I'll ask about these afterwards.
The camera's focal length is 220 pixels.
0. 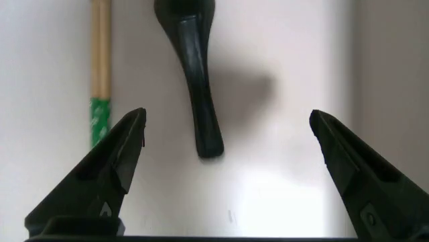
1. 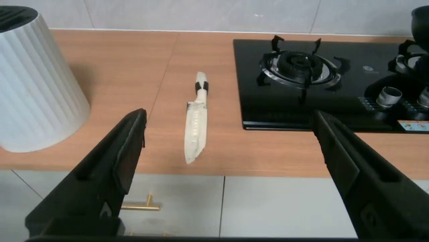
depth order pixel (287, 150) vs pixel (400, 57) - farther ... pixel (400, 57)
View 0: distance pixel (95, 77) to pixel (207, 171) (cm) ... 13
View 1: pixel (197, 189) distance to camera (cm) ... 48
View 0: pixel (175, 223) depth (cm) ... 20
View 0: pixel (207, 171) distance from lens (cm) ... 20
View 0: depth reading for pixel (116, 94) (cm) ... 19
